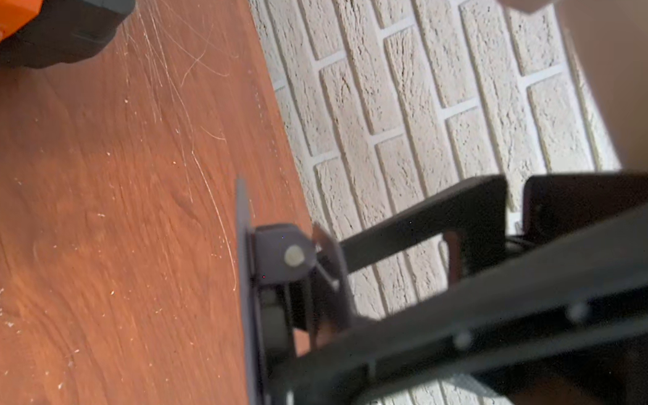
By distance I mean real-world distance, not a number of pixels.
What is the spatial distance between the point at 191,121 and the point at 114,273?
15.9 cm

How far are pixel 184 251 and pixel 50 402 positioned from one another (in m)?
0.131

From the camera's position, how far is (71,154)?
0.688 feet

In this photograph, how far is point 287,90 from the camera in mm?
621

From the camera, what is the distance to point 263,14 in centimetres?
61.7

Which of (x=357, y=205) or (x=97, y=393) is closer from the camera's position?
(x=97, y=393)

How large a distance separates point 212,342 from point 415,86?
0.422 m

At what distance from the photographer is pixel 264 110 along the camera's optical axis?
50.9 centimetres

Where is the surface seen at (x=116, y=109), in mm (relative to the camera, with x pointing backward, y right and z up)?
(-255, -136, 57)

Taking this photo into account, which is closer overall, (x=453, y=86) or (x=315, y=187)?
(x=453, y=86)

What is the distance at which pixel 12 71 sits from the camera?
7.42 inches

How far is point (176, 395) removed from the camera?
23.8 cm

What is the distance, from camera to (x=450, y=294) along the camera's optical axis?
80 mm

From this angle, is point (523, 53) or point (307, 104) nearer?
point (523, 53)

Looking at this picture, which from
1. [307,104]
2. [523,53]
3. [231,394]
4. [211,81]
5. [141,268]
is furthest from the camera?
[307,104]

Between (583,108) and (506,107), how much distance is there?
0.076 meters

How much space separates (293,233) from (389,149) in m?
0.514

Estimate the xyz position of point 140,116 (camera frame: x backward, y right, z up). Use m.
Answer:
(-0.276, -0.130, 0.056)

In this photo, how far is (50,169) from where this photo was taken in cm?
19.5

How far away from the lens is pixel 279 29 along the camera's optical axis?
61.4 cm

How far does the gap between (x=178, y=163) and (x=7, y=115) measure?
0.133 m

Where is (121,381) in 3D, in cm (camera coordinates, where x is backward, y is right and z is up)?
(-20.2, -10.8, -9.0)

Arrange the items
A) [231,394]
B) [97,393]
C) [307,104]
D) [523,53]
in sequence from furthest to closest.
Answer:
[307,104], [523,53], [231,394], [97,393]
